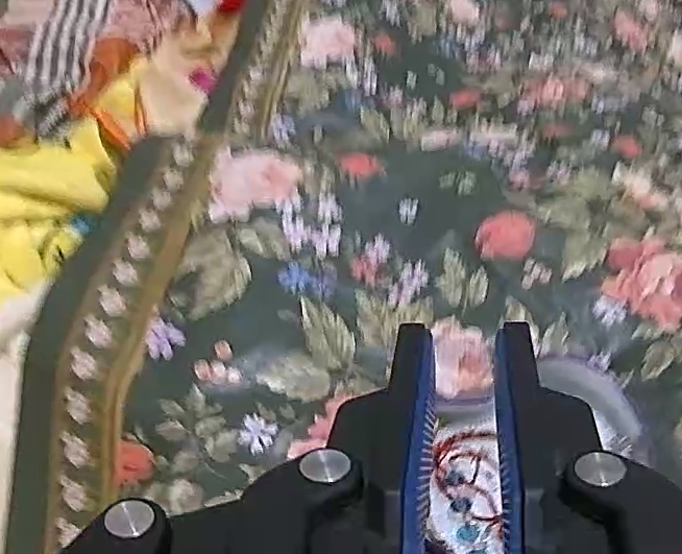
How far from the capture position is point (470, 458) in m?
0.22

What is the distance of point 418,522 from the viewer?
0.263ft

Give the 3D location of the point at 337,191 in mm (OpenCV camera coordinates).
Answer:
(-2, -43, 327)

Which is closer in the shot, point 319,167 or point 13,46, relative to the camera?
point 319,167

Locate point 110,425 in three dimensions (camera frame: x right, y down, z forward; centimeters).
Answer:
(-9.5, 6.1, 24.5)

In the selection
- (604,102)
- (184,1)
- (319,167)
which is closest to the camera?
(319,167)

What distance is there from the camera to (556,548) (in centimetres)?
6.8

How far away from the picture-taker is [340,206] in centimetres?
32.1

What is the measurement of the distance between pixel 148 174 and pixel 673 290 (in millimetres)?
287

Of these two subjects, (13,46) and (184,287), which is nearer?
(184,287)

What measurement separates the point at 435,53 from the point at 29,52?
0.59m

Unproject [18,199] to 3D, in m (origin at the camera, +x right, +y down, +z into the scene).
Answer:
(-0.213, -0.042, 0.380)

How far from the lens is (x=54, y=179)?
0.40 metres

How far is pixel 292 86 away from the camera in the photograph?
1.645 feet

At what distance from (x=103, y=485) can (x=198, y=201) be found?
15.4cm

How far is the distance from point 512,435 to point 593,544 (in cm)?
2.2

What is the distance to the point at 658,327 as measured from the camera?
0.867 feet

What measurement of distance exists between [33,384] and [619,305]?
0.27m

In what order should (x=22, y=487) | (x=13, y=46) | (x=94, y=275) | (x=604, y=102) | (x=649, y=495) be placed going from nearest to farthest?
1. (x=649, y=495)
2. (x=22, y=487)
3. (x=94, y=275)
4. (x=604, y=102)
5. (x=13, y=46)

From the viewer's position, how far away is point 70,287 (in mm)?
291

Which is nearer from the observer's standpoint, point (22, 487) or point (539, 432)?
point (539, 432)

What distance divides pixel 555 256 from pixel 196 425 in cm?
17.8

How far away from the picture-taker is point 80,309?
0.920ft
